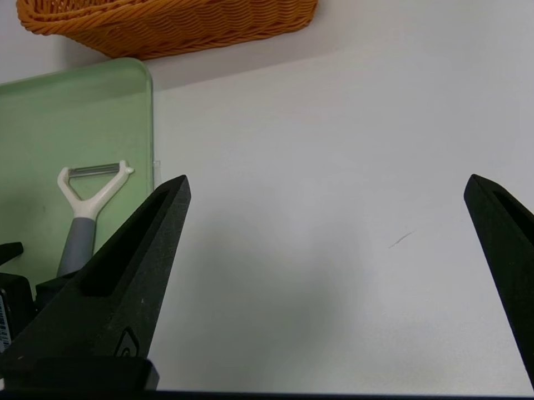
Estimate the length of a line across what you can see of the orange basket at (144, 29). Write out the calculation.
True span ≈ 24.5 cm
Edges: (28, 29), (298, 29)
Span in the image = 298 - 28 = 270 px
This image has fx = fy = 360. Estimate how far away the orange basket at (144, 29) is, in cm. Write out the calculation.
Distance = focal length · true span / span in the image = 360 · 24.5 / 270 = 32.7 cm
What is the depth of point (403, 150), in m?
0.32
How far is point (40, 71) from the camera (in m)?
0.40
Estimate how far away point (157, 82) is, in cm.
37.6
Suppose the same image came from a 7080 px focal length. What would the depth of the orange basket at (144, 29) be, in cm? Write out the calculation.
Distance = focal length · true span / span in the image = 7080 · 24.5 / 270 = 642.4 cm
